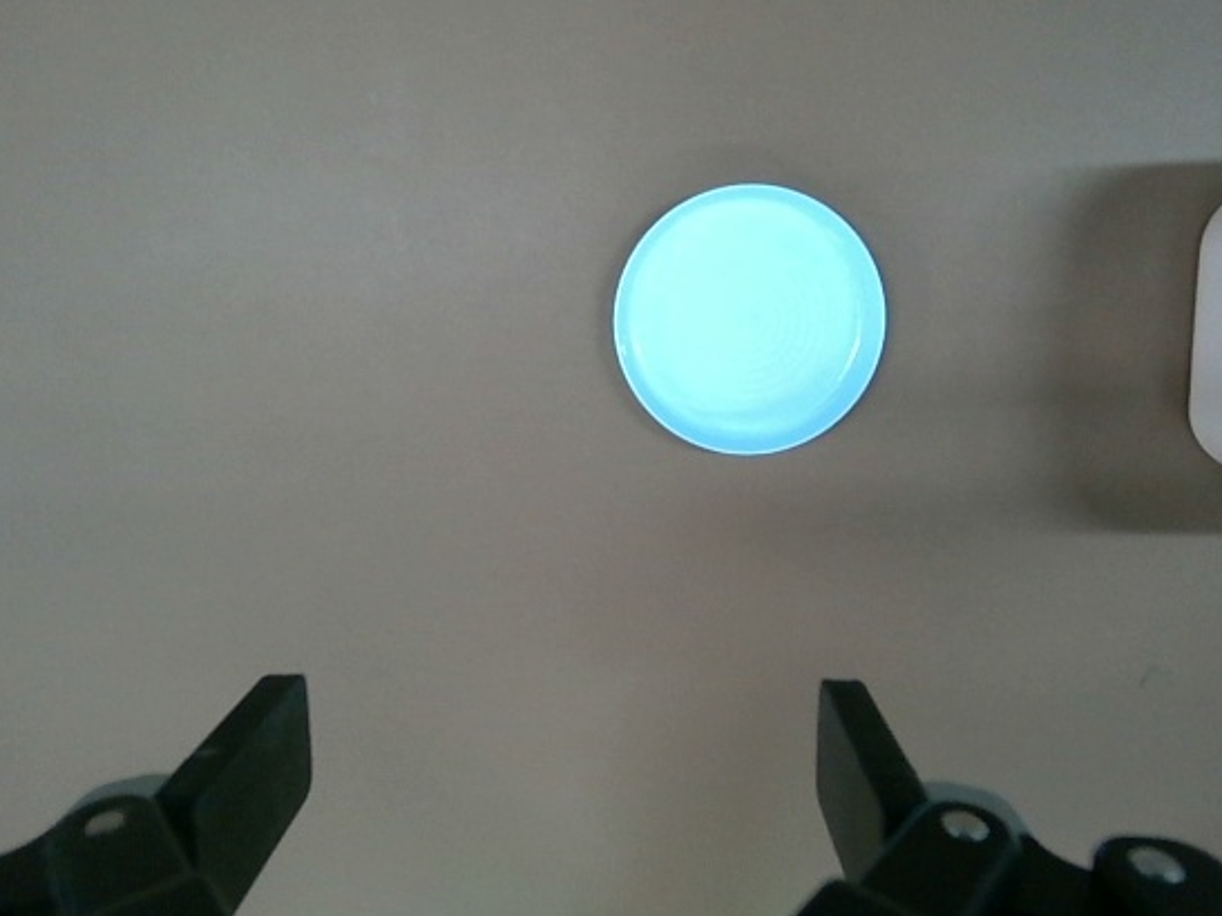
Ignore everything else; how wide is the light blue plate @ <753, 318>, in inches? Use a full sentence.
Measured across, the light blue plate @ <753, 318> comes to 7.5 inches.
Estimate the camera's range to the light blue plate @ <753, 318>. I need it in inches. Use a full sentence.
From the viewpoint of this photo, the light blue plate @ <753, 318> is 24.0 inches away.
